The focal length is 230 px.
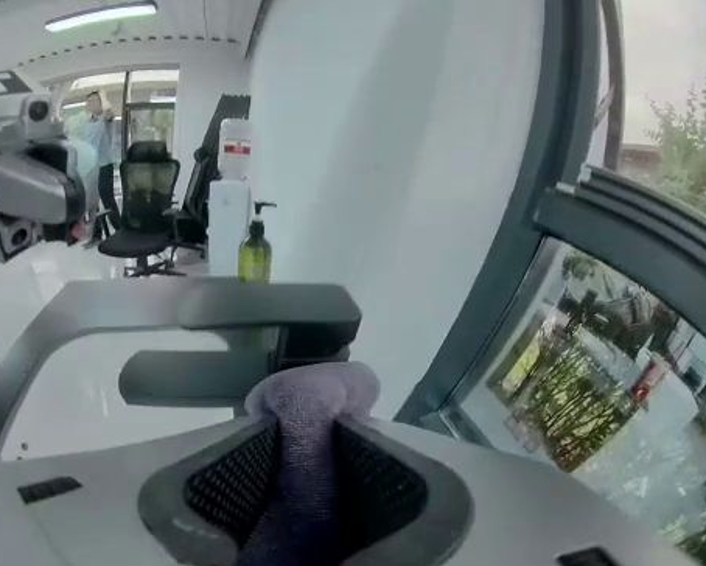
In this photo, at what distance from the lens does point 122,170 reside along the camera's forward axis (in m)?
1.25

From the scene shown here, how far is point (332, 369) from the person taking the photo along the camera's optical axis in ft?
0.38

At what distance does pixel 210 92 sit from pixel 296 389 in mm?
4158

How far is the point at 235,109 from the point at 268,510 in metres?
2.94

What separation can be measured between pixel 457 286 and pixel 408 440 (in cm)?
39.6

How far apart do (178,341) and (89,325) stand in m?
0.18

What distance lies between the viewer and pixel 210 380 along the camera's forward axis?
0.12m

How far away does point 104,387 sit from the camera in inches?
7.26

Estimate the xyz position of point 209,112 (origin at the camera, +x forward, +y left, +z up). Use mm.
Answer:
(2586, 1925, 2519)

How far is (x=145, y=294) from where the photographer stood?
1.152 feet

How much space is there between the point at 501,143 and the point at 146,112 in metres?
4.99

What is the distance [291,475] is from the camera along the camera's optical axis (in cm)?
8.5

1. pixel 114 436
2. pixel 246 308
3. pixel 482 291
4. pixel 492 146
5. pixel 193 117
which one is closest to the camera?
pixel 246 308

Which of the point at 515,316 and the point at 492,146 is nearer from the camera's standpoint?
the point at 492,146

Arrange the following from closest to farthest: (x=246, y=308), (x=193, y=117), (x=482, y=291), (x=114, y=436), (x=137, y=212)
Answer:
(x=246, y=308)
(x=114, y=436)
(x=482, y=291)
(x=137, y=212)
(x=193, y=117)

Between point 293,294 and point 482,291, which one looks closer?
point 293,294

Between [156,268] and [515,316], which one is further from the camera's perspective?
[156,268]

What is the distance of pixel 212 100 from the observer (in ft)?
8.33

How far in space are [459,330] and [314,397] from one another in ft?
1.46

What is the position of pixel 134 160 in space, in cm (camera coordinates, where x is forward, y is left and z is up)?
(127.8, 167.8, 104.2)

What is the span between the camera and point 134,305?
31.8cm

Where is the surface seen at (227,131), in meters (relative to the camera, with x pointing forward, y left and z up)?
(1.380, 0.842, 1.114)

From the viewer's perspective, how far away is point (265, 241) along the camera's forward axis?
38.6 centimetres
